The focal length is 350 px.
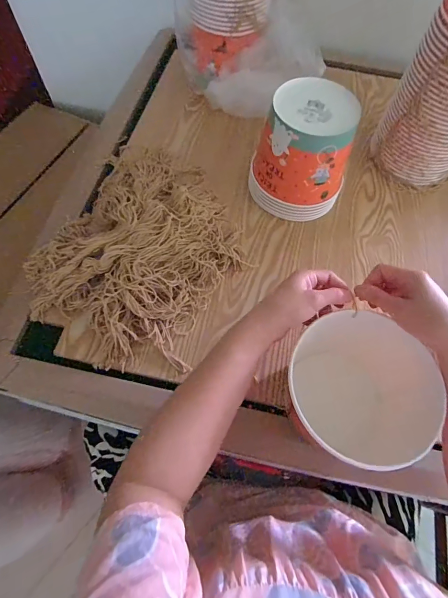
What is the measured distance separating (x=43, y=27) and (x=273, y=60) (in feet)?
2.639

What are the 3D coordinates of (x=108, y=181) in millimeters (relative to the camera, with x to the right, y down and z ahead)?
(-205, -211, 618)

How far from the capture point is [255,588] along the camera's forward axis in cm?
29.7

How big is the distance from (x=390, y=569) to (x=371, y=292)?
26.3 cm

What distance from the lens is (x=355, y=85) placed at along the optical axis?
2.590ft

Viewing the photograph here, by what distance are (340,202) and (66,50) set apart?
1048mm

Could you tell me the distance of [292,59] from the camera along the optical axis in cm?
66.2

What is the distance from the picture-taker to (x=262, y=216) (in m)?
0.614

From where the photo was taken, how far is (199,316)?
0.534m

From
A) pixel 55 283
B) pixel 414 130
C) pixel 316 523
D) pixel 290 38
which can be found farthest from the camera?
pixel 290 38

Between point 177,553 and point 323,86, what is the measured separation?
60.6cm

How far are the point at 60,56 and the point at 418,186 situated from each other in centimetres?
114.1

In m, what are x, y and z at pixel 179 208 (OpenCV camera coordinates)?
(-0.071, -0.145, 0.551)

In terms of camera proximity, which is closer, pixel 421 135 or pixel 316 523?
pixel 316 523

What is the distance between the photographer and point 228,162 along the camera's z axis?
66.1 cm

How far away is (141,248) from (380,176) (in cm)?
47.6

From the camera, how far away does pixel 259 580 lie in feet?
1.010

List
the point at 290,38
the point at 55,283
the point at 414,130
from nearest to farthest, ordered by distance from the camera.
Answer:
the point at 55,283 → the point at 414,130 → the point at 290,38

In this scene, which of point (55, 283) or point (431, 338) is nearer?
point (431, 338)

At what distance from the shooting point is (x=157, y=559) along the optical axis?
26.9cm

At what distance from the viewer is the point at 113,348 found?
50.3 cm

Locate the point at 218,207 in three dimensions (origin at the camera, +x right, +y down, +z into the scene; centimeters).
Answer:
(-0.9, -16.4, 61.1)
